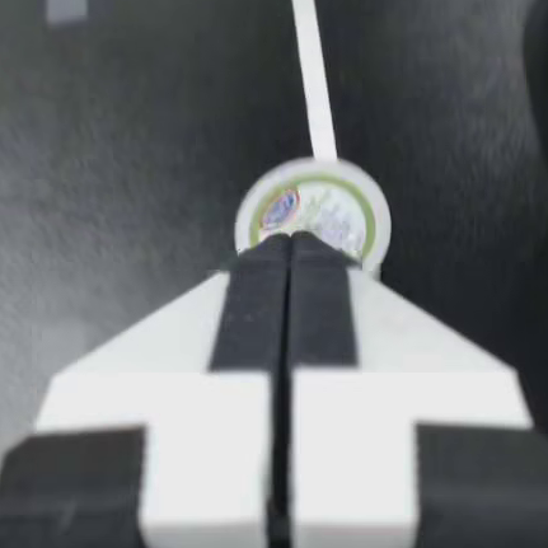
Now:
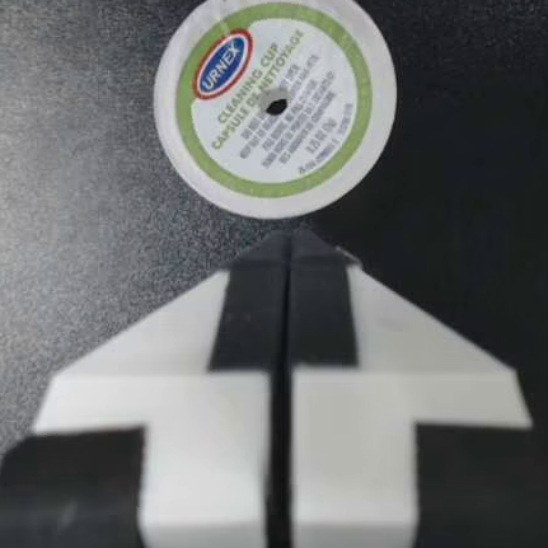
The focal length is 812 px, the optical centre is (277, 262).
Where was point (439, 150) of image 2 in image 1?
[426, 281]
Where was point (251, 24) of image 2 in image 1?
[298, 185]
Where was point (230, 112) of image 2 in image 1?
hidden
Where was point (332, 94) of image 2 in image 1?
[350, 226]
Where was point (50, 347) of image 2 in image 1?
hidden
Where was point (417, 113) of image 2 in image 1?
[411, 257]
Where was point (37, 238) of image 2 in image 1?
hidden
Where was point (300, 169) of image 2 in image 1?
hidden
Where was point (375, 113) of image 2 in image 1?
[377, 239]
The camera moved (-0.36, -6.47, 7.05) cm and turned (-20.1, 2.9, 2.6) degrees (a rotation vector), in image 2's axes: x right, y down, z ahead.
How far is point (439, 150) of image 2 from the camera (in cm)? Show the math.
In image 1: (426, 281)
Lens distortion: small
With the camera's turn undone = (426, 281) rotated by (20.1, -2.9, -2.6) degrees = (385, -19)
Parallax in y = -19 - 150 = -169 px
Pixels from centre = -19 - 262 = -281 px
Depth = (focal length × move down - pixels from centre × move ahead) / parallax = (812 × (-6.47) - (-281) × 7.05) / (-169) = (-5253.64 - (-1981.05)) / (-169) = -3272.59 / (-169) = 19.4 cm
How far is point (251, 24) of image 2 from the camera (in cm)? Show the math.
In image 1: (298, 185)
Lens distortion: small
With the camera's turn undone = (298, 185) rotated by (20.1, -2.9, -2.6) degrees = (246, -126)
Parallax in y = -126 - 24 = -150 px
Pixels from centre = -126 - 262 = -388 px
Depth = (focal length × move down - pixels from centre × move ahead) / parallax = (812 × (-6.47) - (-388) × 7.05) / (-150) = (-5253.64 - (-2735.4)) / (-150) = -2518.24 / (-150) = 16.8 cm
